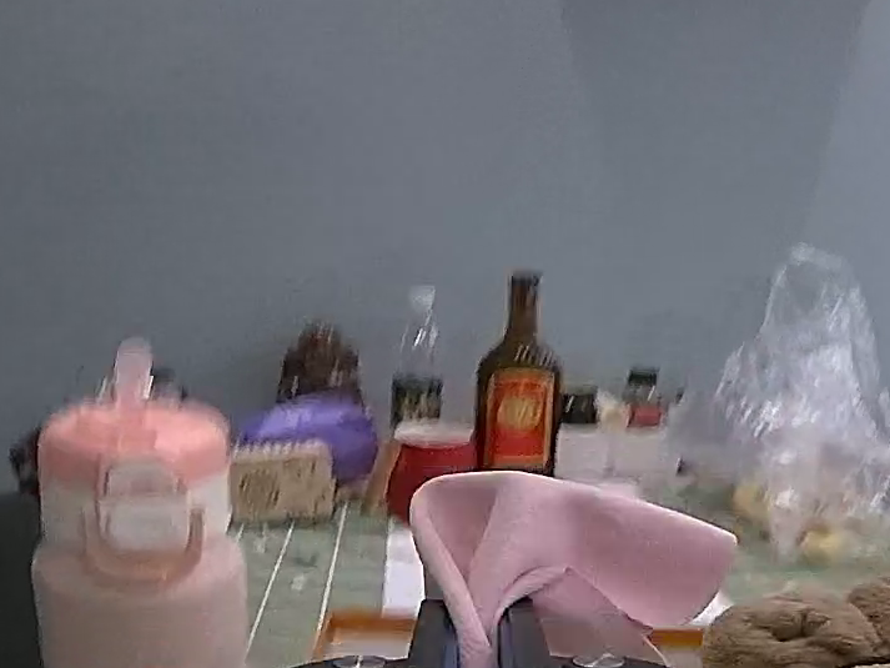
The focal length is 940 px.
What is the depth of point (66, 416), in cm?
29.6
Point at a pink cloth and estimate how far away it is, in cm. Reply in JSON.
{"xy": [611, 567], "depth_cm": 16.5}
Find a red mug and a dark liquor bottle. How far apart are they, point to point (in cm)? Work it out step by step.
Red mug: pixel (431, 448), depth ≈ 92.8 cm
Dark liquor bottle: pixel (521, 375), depth ≈ 104.3 cm
Offset across the image ≈ 12.1 cm
Depth offset = 104.3 - 92.8 = 11.5 cm
Straight-line distance = √(offset across the image² + depth offset²) = √(12.1² + 11.5²) = 16.7 cm
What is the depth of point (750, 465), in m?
0.89
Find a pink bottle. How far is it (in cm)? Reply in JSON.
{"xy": [140, 572], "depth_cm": 28.0}
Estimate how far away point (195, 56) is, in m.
1.10
